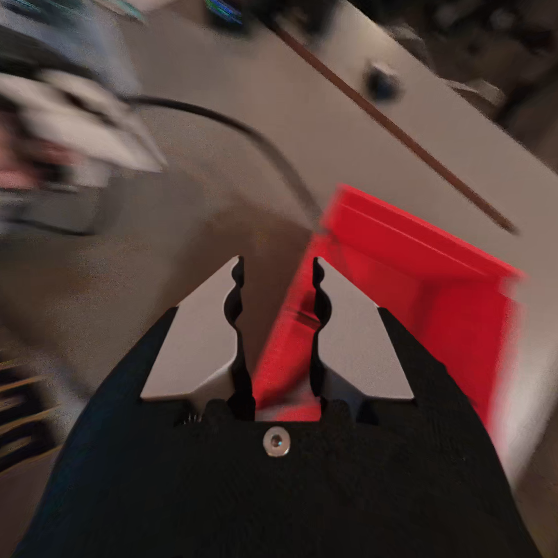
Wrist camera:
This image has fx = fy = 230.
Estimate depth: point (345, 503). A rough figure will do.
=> 0.04 meters.
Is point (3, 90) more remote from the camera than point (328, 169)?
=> Nope.
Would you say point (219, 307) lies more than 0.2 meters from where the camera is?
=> Nope.
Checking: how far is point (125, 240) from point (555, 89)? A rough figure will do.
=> 2.65 meters.
